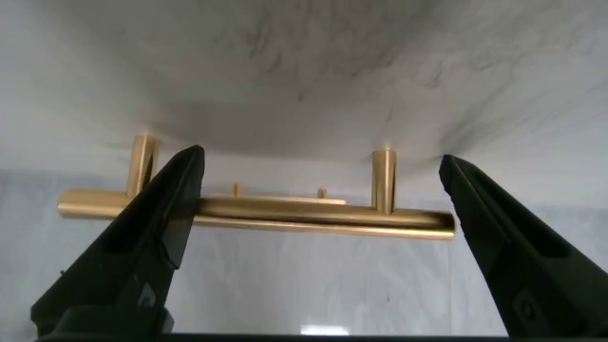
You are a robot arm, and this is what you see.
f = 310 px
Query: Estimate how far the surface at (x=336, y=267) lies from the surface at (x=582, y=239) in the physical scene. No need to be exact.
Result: Approximately 45 centimetres.
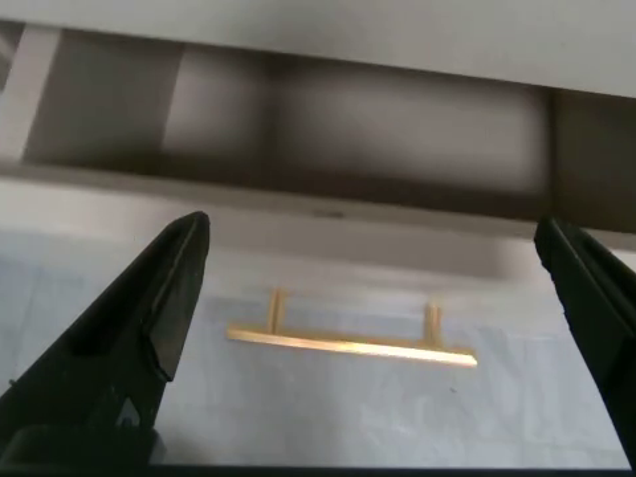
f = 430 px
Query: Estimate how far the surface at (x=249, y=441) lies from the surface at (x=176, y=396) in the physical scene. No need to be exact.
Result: Approximately 13 centimetres.
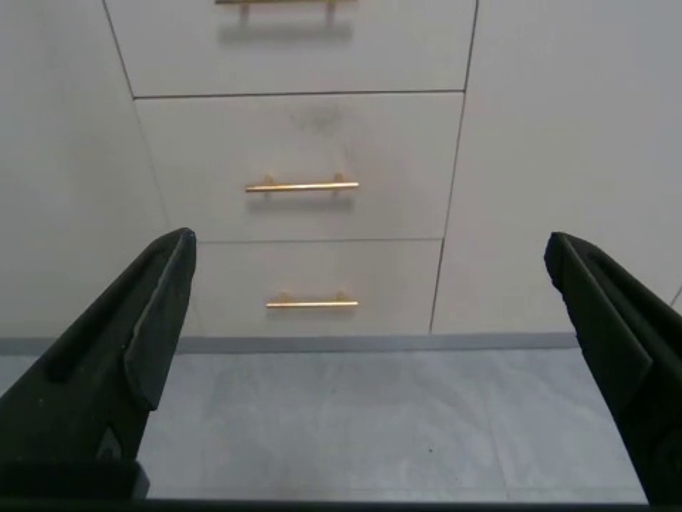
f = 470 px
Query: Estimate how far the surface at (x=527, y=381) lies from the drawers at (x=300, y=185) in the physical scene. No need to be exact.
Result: Approximately 56 centimetres.
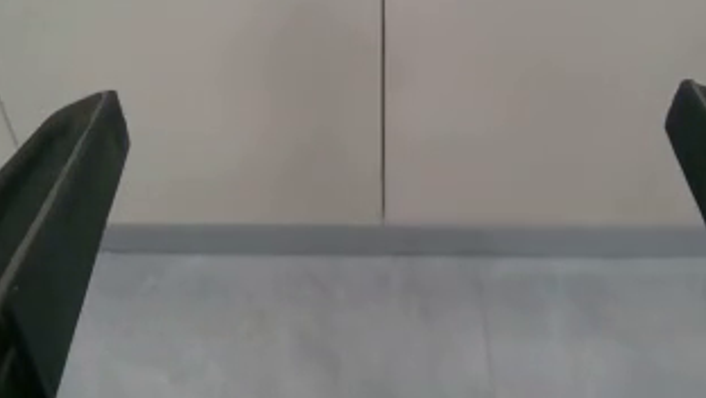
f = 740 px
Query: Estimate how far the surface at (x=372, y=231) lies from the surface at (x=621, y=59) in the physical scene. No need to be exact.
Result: Approximately 38 centimetres.
